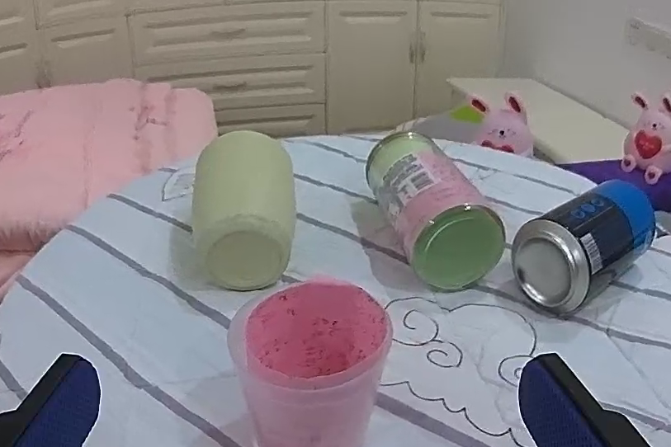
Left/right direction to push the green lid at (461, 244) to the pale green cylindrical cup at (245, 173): left.
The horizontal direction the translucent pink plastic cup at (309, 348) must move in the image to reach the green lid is right.
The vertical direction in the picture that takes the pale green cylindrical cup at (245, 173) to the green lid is down.
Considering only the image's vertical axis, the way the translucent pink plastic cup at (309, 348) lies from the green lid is down.
